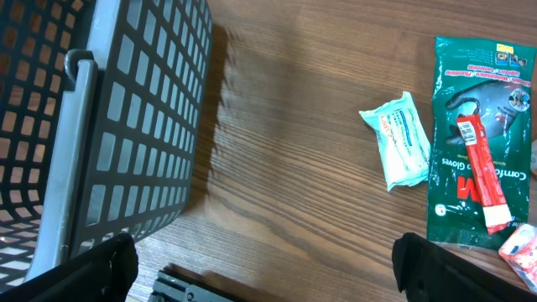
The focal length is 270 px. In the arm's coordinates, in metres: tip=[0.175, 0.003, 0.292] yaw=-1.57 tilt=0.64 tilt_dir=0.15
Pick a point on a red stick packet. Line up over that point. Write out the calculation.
Red stick packet: pixel (497, 212)
Spot straight below the gripper: (290, 210)
Error right in the image ≈ 0.265 m
Error up in the image ≈ 0.003 m
Image right, in the arm's axes = (cos(yaw), sin(yaw)) = (cos(-1.57), sin(-1.57)) = (0.001, -1.000)
Image up, in the arm's axes = (-sin(yaw), cos(yaw)) = (1.000, 0.001)
Move = error right * image right + error up * image up = 0.265 * (0.001, -1.000) + 0.003 * (1.000, 0.001) = (0.003, -0.265) m
Target = tip + move = (0.175, 0.003) + (0.003, -0.265) = (0.178, -0.262) m
Distance to move = sqrt(0.003^2 + (-0.265)^2) = 0.265 m
Already lined up (within 0.02 m)? 0.265 >= 0.02, so no
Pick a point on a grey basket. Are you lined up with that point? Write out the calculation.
Grey basket: pixel (114, 190)
Spot straight below the gripper: (290, 210)
Error right in the image ≈ -0.125 m
Error up in the image ≈ 0.022 m
Image right, in the arm's axes = (cos(yaw), sin(yaw)) = (cos(-1.57), sin(-1.57)) = (0.001, -1.000)
Image up, in the arm's axes = (-sin(yaw), cos(yaw)) = (1.000, 0.001)
Move = error right * image right + error up * image up = -0.125 * (0.001, -1.000) + 0.022 * (1.000, 0.001) = (0.022, 0.125) m
Target = tip + move = (0.175, 0.003) + (0.022, 0.125) = (0.197, 0.128) m
Distance to move = sqrt(0.022^2 + 0.125^2) = 0.127 m
Lined up (within 0.02 m)? 0.127 >= 0.02, so no
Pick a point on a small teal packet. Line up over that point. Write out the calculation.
Small teal packet: pixel (392, 120)
Spot straight below the gripper: (290, 210)
Error right in the image ≈ 0.136 m
Error up in the image ≈ 0.122 m
Image right, in the arm's axes = (cos(yaw), sin(yaw)) = (cos(-1.57), sin(-1.57)) = (0.001, -1.000)
Image up, in the arm's axes = (-sin(yaw), cos(yaw)) = (1.000, 0.001)
Move = error right * image right + error up * image up = 0.136 * (0.001, -1.000) + 0.122 * (1.000, 0.001) = (0.122, -0.136) m
Target = tip + move = (0.175, 0.003) + (0.122, -0.136) = (0.297, -0.133) m
Distance to move = sqrt(0.122^2 + (-0.136)^2) = 0.183 m
Already lined up (within 0.02 m)? 0.183 >= 0.02, so no
